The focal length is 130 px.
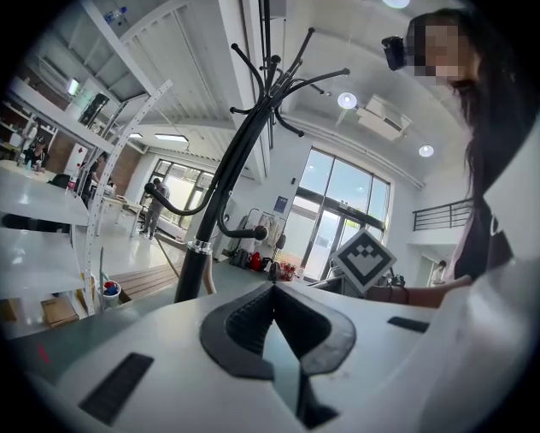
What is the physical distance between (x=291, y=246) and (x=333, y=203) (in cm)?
195.9

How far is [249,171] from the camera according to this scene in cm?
370.2

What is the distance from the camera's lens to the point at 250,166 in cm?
303.3

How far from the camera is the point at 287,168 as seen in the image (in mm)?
3812

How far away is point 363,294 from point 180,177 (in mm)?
5393

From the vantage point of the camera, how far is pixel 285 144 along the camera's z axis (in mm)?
3937

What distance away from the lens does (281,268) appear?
3239mm

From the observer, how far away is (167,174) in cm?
406.9

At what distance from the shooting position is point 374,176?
4043 millimetres

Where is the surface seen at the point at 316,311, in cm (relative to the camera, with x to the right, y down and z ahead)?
(2.7, 5.4, 6.2)

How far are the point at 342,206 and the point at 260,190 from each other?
2699mm

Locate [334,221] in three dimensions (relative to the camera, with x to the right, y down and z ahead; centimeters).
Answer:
(205.9, 15.0, 386.1)

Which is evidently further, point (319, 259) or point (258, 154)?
point (319, 259)

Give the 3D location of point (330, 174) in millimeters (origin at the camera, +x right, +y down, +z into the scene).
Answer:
(2052, -1420, 4055)

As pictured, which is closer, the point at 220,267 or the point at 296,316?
the point at 296,316

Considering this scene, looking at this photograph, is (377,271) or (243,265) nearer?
(377,271)

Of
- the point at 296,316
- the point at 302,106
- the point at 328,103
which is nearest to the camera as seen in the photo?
the point at 296,316

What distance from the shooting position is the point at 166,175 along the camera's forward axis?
4050 millimetres

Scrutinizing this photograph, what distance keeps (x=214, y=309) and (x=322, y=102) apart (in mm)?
5073

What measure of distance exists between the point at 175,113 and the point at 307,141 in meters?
3.916

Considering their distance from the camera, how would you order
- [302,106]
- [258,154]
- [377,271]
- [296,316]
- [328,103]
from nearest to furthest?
[296,316] < [377,271] < [258,154] < [328,103] < [302,106]

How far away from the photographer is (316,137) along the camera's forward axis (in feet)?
12.859

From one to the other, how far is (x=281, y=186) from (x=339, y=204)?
6.589 feet
